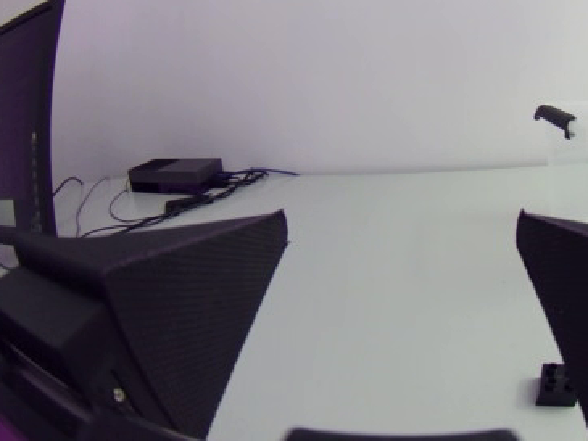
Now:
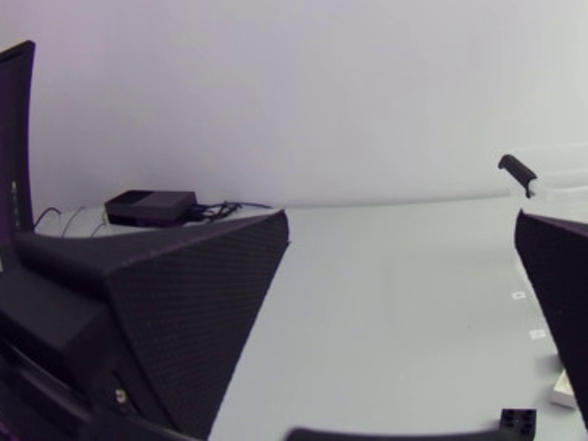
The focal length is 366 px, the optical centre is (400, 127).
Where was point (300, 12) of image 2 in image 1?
out of view
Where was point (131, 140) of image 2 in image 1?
[157, 109]
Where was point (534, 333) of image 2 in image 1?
hidden
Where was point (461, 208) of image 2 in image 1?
[492, 175]
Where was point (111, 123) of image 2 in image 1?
[137, 92]
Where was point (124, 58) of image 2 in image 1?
[152, 27]
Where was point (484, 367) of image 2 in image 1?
[519, 323]
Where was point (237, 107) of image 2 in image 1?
[266, 71]
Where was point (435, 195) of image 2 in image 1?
[466, 163]
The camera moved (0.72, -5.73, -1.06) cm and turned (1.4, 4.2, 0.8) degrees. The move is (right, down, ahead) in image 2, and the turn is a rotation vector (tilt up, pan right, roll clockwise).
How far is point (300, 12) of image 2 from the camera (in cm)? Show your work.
In image 1: out of view, so can't triangulate
Depth by eye: about 74.6 cm
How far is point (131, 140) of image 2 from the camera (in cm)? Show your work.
In image 1: (157, 109)
Lens distortion: too large to triangulate
Depth by eye: about 80.1 cm
